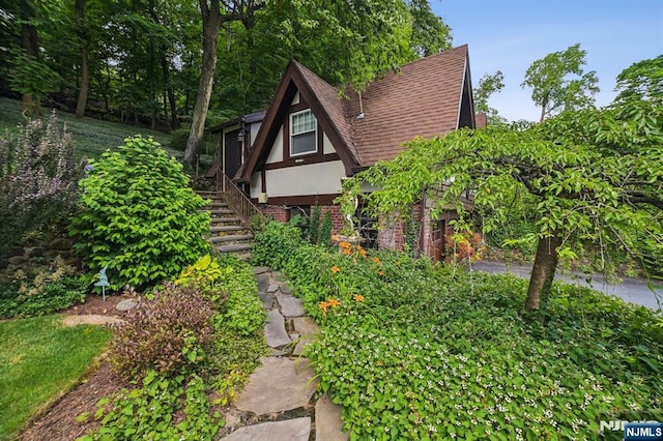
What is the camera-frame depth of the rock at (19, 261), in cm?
361.8
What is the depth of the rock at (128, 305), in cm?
367.9
